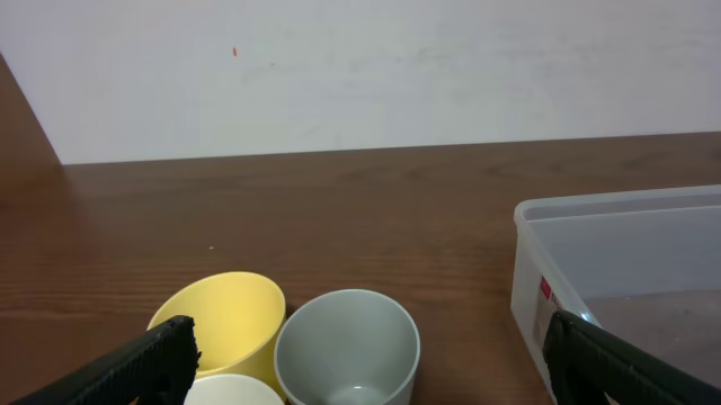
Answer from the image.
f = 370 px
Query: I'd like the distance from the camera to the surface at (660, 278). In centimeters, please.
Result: 31.2cm
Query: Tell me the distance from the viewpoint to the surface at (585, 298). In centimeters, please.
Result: 31.2cm
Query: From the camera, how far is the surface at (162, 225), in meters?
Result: 0.448m
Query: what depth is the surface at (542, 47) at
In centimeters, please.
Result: 51.0cm
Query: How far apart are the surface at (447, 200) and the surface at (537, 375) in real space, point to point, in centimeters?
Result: 23.8cm
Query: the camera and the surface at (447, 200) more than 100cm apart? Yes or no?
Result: No
